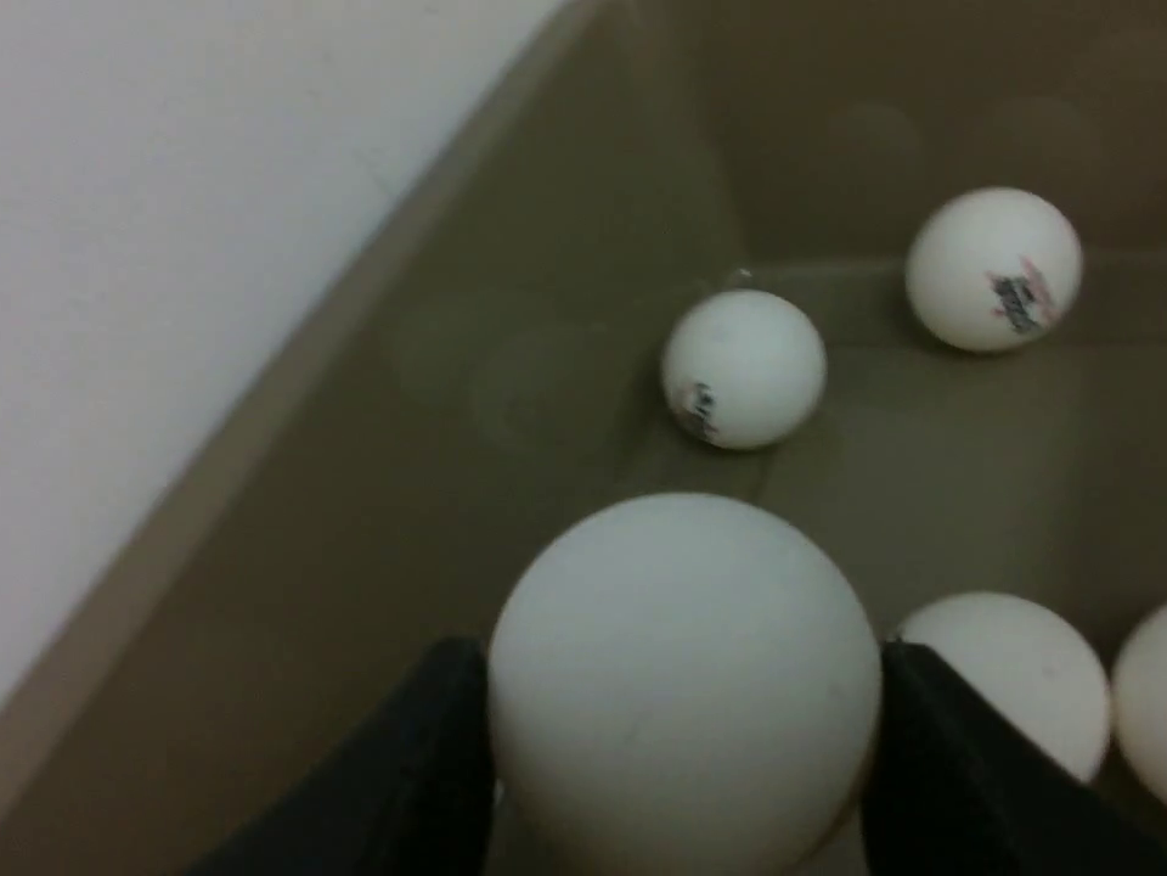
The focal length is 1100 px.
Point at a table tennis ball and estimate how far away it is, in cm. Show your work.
Location: (687, 649)
Edge pixels: (490, 684), (879, 684)
Size in the image = 879 - 490 = 389 px
Actual size ~ 3.8 cm
Distance from the camera = focal length * actual size / size in the image = 1100 * 3.8 / 389 = 10.7 cm
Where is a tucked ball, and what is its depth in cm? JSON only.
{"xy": [1007, 643], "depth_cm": 19.6}
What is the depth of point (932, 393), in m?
0.29
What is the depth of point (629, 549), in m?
0.11
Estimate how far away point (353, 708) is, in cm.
20.3
